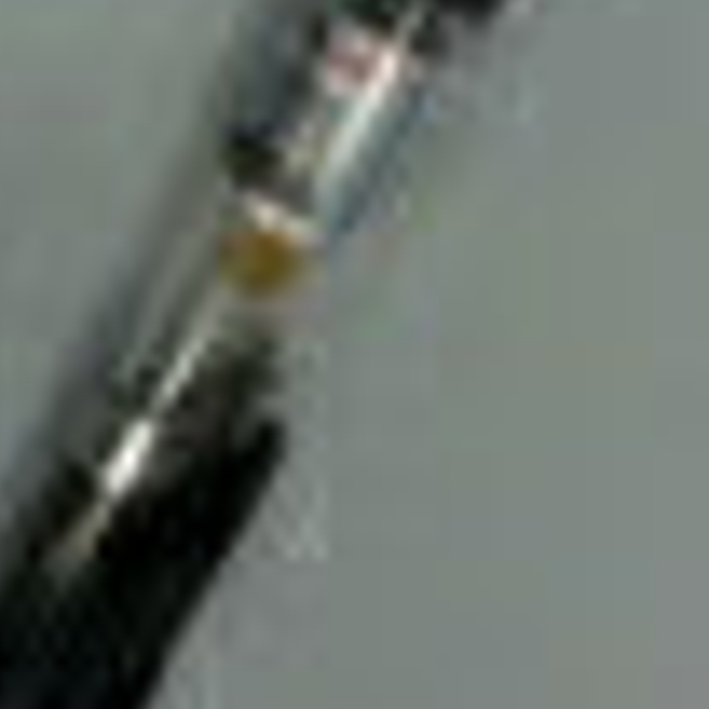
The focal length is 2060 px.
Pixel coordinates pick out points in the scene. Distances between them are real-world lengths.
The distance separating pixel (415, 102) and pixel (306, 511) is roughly 0.039m.
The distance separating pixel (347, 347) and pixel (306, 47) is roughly 0.028m.
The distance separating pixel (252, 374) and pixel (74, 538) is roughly 0.018m.
